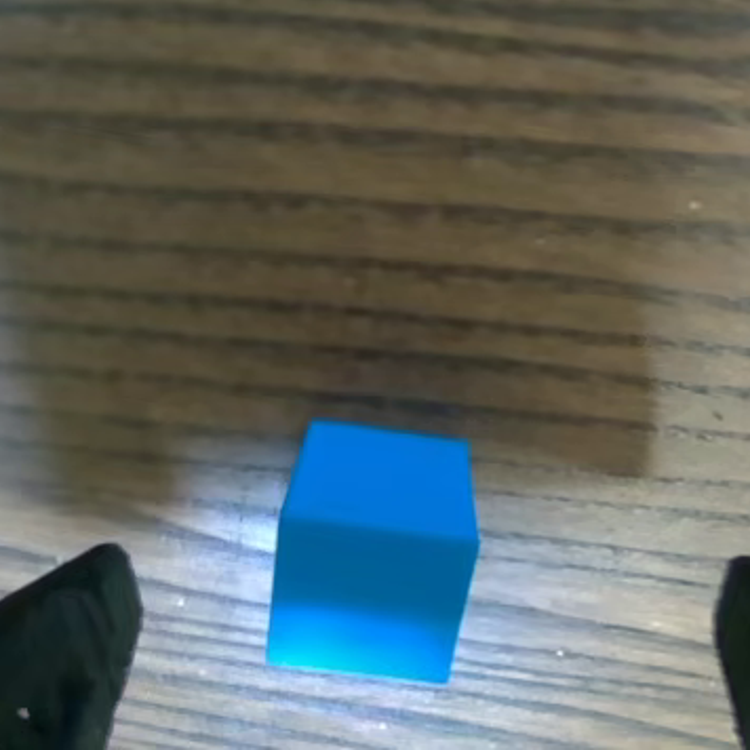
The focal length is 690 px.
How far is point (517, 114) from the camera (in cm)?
9.5
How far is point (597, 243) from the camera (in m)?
0.10
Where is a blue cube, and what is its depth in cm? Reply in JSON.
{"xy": [373, 548], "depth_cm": 9.0}
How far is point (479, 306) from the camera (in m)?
0.10
